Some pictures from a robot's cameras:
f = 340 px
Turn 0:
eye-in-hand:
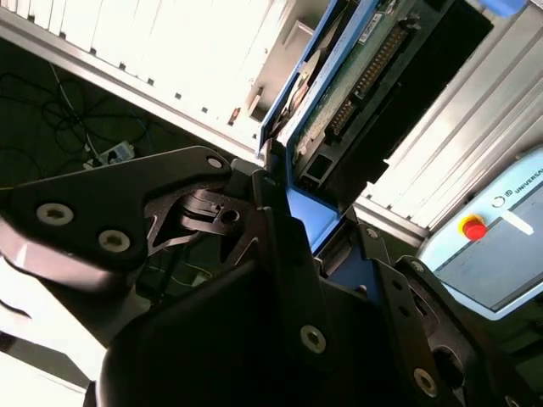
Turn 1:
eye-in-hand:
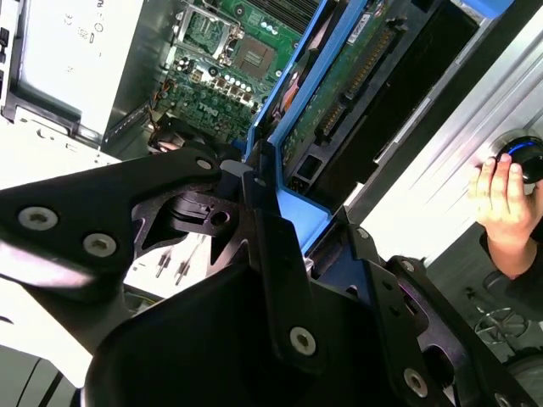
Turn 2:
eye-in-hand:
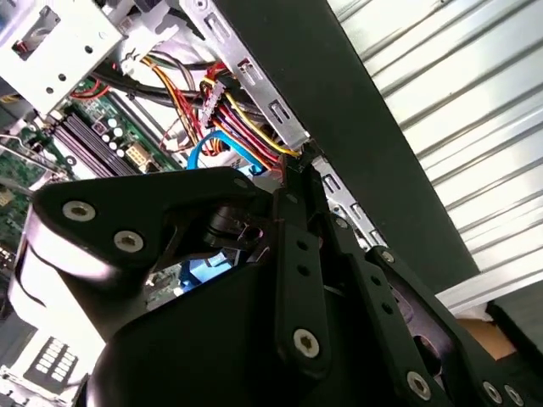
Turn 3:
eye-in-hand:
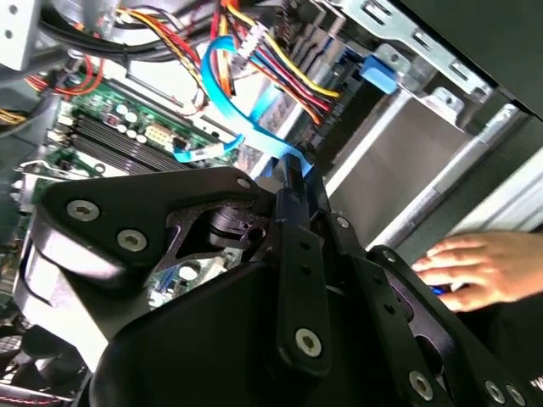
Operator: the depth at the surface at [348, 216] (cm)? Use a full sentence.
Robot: The distance between the lens and the surface at [348, 216] is 28 cm.
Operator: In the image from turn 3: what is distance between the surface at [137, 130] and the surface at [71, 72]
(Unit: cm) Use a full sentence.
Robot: The distance of the surface at [137, 130] from the surface at [71, 72] is about 7 cm.
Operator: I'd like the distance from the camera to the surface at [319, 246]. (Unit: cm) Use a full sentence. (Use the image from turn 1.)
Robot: Seen from the camera, the surface at [319, 246] lies at a depth of 14 cm.
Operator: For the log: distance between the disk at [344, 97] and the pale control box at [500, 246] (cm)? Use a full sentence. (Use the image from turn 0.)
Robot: The disk at [344, 97] and the pale control box at [500, 246] are 53 cm apart.
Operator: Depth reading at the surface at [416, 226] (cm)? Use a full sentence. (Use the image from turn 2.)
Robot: The surface at [416, 226] is at a depth of 19 cm.
